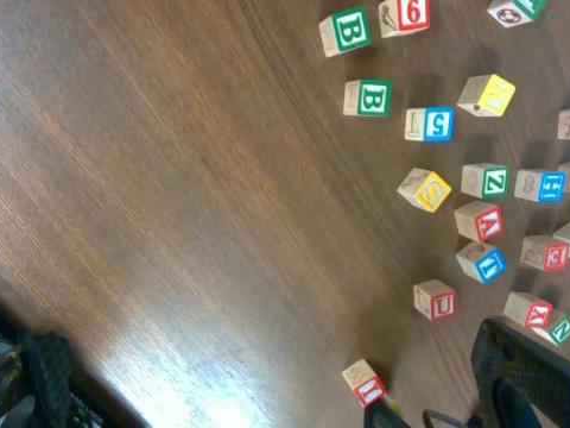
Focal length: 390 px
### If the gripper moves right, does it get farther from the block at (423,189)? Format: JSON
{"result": false}

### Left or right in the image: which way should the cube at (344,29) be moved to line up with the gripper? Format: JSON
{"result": "left"}

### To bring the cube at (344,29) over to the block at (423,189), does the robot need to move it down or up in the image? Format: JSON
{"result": "down"}

